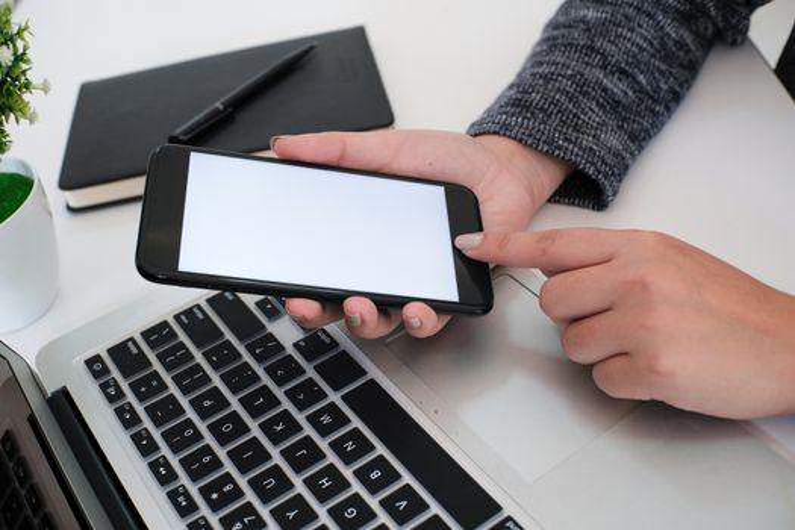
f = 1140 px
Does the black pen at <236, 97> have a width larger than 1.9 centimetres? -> no
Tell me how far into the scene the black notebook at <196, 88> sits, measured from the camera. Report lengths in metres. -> 0.705 metres
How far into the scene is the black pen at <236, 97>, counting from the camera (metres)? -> 0.675 metres
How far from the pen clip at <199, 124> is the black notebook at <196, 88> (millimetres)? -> 55 millimetres
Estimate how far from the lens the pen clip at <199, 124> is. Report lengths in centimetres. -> 65.9 centimetres
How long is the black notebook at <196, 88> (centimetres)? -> 19.4 centimetres
